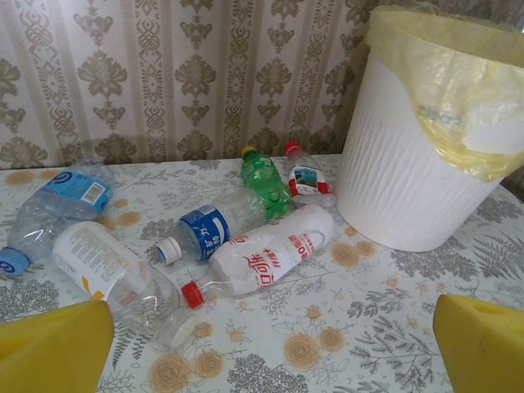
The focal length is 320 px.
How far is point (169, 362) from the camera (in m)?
0.337
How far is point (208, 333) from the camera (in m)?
0.367
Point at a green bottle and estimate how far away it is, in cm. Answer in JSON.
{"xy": [260, 176], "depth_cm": 52.4}
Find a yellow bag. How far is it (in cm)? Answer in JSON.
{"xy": [457, 65], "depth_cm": 32.6}
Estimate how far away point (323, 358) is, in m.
0.365
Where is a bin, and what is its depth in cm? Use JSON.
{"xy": [435, 135], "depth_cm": 37.1}
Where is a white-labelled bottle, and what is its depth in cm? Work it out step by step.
Location: (142, 299)
Edge pixels: (61, 234), (187, 337)
Apparent size = sqrt((187 - 61)^2 + (337 - 234)^2) = 163 px
True size ≈ 18.6 cm
Depth = focal length * true size / apparent size = 320 * 18.6 / 163 = 36.5 cm
